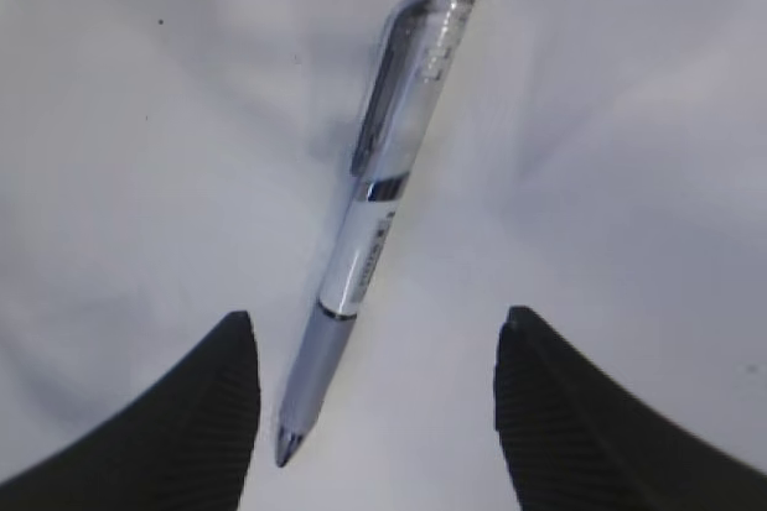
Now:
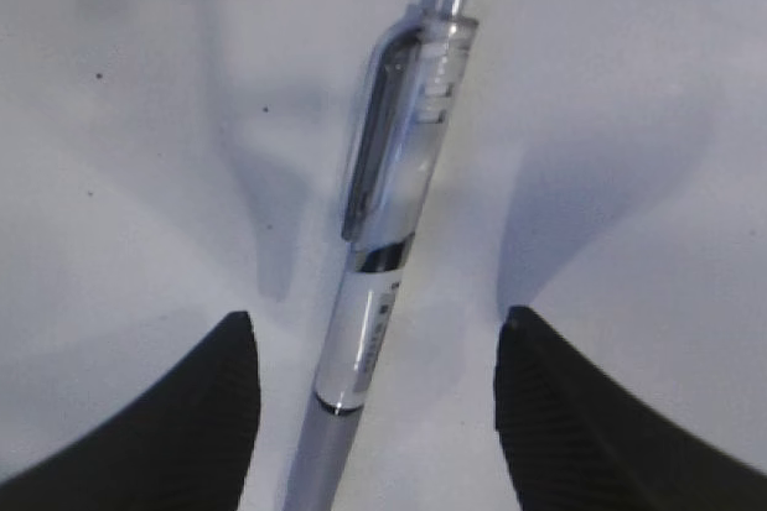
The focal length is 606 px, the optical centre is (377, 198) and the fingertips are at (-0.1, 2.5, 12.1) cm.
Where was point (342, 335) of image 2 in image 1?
[344, 253]
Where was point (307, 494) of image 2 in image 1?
[305, 387]
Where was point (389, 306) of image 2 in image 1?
[384, 231]
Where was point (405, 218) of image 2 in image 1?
[404, 157]
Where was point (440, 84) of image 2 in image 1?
[441, 48]
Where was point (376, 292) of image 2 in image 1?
[374, 218]
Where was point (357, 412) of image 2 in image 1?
[352, 320]
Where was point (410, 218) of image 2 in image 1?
[408, 158]
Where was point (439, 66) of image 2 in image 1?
[440, 32]
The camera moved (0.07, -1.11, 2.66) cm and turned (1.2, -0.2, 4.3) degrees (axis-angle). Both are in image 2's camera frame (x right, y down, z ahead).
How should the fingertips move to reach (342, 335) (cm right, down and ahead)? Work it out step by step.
Match in image 1: (344, 253)
Lens distortion: small
With the camera's turn undone = (344, 253) rotated by (-1.2, 0.2, -4.3) degrees = (351, 268)
Parallax in y = 268 - 335 = -67 px
Pixels from centre = 268 - 198 = 70 px
Depth = (focal length · move down - pixels from centre · move ahead) / parallax = (606 · (-1.11) - 70 · 2.66) / (-67) = (-672.66 - 186.2) / (-67) = -858.86 / (-67) = 12.8 cm
Right of the camera = (x - centre x) · depth / focal length = (342 - 377) · 12.8 / 606 = -0.7 cm
Down from the camera = (y - centre y) · depth / focal length = (335 - 198) · 12.8 / 606 = 2.9 cm
Offset = (right, down, depth) - fingertips = (-0.7, 2.9, 12.8) - (-0.1, 2.5, 12.1) = (-0.6, 0.4, 0.7) cm
Would the fingertips close on that exact spot? yes
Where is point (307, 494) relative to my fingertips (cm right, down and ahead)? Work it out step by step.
Match in image 1: (305, 387)
Lens distortion: small
With the camera's turn undone = (305, 387) rotated by (-1.2, 0.2, -4.3) degrees = (322, 406)
Parallax in y = 406 - 494 = -88 px
Pixels from centre = 406 - 198 = 208 px
Depth = (focal length · move down - pixels from centre · move ahead) / parallax = (606 · (-1.11) - 208 · 2.66) / (-88) = (-672.66 - 553.28) / (-88) = -1225.94 / (-88) = 13.9 cm
Right of the camera = (x - centre x) · depth / focal length = (307 - 377) · 13.9 / 606 = -1.6 cm
Down from the camera = (y - centre y) · depth / focal length = (494 - 198) · 13.9 / 606 = 6.8 cm
Offset = (right, down, depth) - fingertips = (-1.6, 6.8, 13.9) - (-0.1, 2.5, 12.1) = (-1.5, 4.3, 1.8) cm
Would the fingertips close on that exact spot? no
